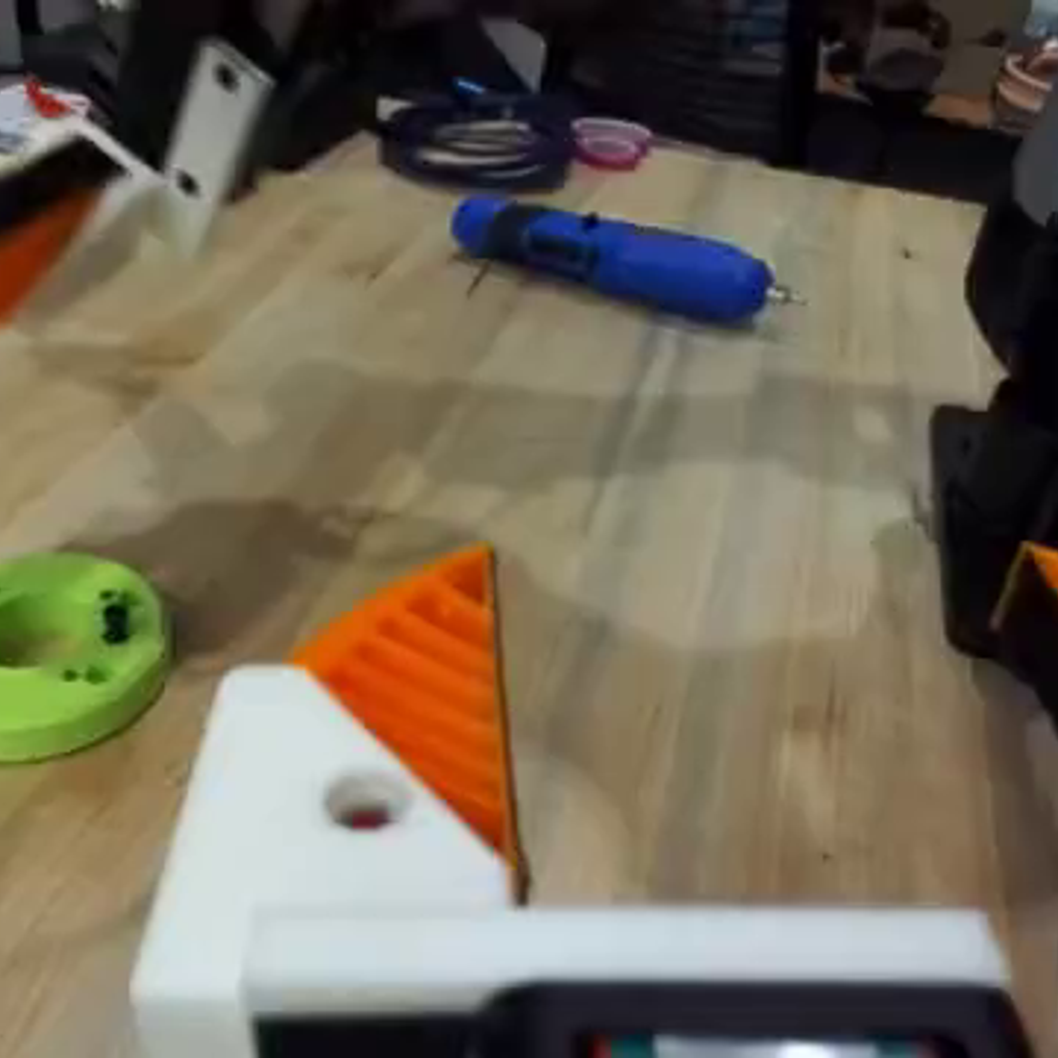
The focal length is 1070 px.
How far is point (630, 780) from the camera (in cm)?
36.2
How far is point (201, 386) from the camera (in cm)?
54.0
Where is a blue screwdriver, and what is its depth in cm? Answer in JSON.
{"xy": [697, 277], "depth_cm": 62.6}
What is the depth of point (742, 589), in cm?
45.0
